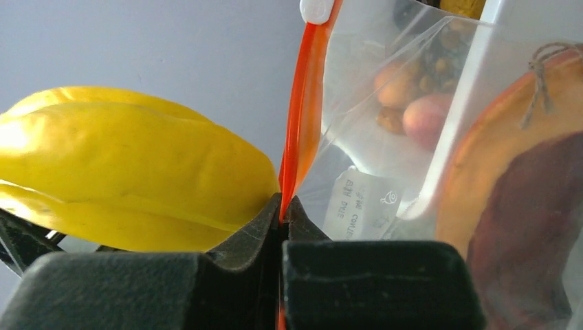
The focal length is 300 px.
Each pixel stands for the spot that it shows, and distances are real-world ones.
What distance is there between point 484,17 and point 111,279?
0.227 meters

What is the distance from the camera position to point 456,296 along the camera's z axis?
0.029 metres

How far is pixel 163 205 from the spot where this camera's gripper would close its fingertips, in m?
0.056

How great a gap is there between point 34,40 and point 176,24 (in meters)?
0.235

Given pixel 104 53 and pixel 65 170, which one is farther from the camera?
pixel 104 53

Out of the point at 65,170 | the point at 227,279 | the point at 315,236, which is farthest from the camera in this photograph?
the point at 65,170

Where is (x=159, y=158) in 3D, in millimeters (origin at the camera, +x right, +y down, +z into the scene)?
(-60, -2, 131)

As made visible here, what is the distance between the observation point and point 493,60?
0.189m

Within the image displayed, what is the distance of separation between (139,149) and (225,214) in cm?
4.7

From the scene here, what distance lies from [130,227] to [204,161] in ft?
0.145

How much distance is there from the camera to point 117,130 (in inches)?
5.10

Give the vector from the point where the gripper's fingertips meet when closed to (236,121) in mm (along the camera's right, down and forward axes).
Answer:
(-120, -106, 467)

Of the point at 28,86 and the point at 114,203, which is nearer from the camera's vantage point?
the point at 114,203

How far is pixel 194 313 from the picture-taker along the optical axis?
3.1cm

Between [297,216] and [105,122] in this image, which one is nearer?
[297,216]

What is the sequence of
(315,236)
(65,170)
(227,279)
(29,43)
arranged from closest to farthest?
(227,279)
(315,236)
(65,170)
(29,43)

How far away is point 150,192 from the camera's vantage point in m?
0.129

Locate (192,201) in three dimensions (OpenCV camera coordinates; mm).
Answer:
(-47, 17, 134)

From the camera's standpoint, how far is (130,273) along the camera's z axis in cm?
3.1

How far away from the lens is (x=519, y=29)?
18.7 cm

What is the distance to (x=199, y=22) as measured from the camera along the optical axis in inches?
21.63

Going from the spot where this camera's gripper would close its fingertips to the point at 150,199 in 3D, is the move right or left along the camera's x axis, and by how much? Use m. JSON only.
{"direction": "left", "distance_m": 0.058}

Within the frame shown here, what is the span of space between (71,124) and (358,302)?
14.3 cm

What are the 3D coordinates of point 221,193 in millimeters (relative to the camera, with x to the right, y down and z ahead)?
(-34, 14, 137)

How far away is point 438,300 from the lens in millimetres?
29

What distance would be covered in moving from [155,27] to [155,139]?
0.506 metres

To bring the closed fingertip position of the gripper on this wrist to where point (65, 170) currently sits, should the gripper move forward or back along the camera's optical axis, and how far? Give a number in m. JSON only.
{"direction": "back", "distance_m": 0.028}
